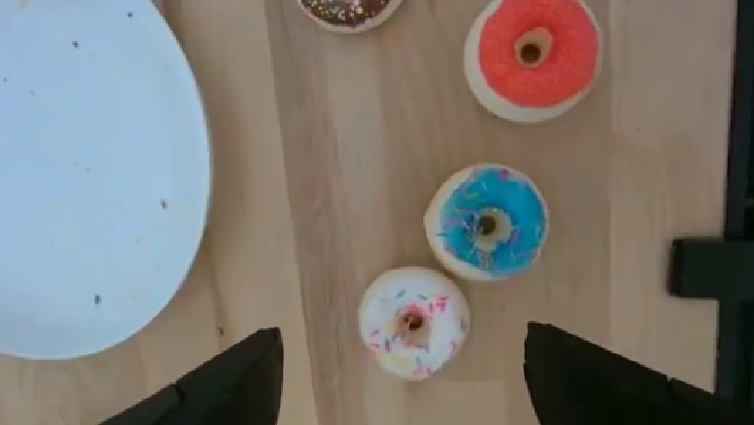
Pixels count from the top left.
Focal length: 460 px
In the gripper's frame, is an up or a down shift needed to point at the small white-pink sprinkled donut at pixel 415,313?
Down
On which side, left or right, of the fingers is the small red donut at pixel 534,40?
Right
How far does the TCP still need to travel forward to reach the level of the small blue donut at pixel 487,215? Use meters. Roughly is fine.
0.09 m
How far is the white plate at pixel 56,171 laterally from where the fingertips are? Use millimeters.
Left: 159 mm
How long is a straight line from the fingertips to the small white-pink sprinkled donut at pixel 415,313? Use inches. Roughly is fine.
4 in
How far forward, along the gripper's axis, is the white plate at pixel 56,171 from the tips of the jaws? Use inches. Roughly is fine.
5 in
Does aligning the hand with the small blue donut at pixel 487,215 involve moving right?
Yes
